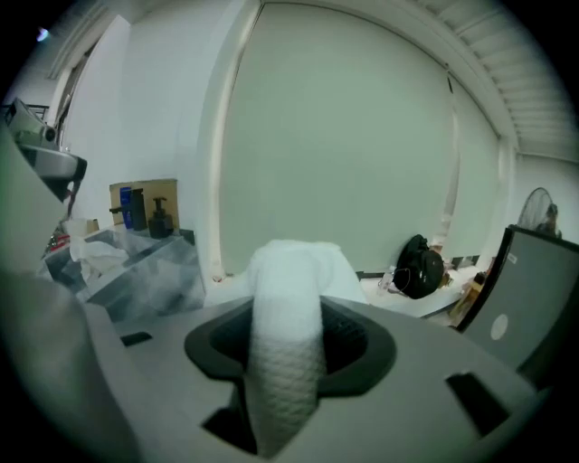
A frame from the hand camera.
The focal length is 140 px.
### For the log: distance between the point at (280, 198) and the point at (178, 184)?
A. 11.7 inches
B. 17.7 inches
B

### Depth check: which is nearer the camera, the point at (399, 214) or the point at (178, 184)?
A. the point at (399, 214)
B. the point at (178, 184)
B

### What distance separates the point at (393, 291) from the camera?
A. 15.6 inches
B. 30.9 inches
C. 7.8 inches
B

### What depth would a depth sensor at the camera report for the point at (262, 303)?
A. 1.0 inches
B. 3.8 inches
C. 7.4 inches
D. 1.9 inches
B

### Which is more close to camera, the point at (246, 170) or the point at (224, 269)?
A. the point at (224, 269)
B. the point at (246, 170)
B

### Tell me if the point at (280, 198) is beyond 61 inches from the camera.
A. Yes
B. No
B

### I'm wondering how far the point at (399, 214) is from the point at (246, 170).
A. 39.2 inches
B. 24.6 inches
A

